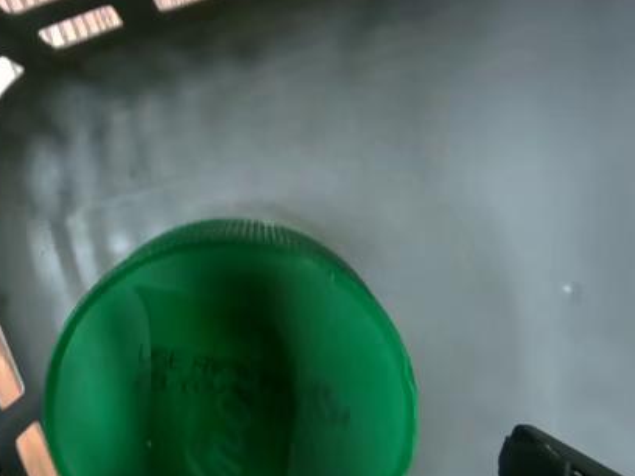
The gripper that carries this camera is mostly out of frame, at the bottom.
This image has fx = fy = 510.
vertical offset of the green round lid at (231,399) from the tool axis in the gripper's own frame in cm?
Up by 1.6 centimeters.

